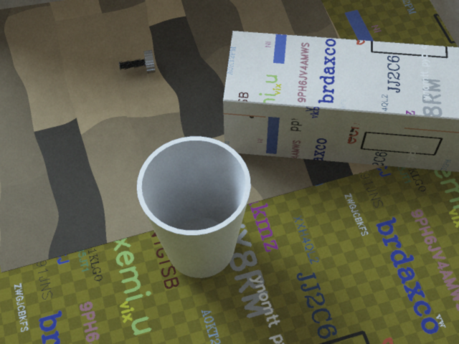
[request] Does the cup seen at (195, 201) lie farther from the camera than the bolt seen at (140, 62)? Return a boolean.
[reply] False
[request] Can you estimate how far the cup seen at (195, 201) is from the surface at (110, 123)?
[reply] 11.7 cm
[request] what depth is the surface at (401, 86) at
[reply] 51.5 cm
